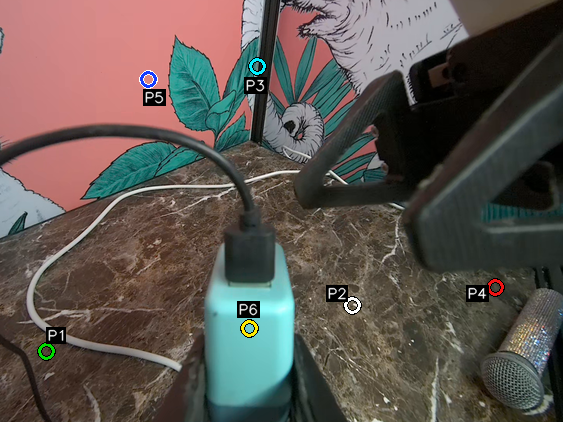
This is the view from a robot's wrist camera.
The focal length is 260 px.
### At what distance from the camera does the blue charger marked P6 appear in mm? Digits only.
73

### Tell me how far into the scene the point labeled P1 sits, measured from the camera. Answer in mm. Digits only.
272

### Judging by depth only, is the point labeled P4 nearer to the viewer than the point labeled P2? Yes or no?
No

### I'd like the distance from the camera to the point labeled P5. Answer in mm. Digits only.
507

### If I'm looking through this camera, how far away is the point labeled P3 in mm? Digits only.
775

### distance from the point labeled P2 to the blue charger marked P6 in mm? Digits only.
369

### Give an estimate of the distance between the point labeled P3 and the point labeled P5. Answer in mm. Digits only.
371

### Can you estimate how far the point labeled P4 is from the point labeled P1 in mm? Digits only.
671

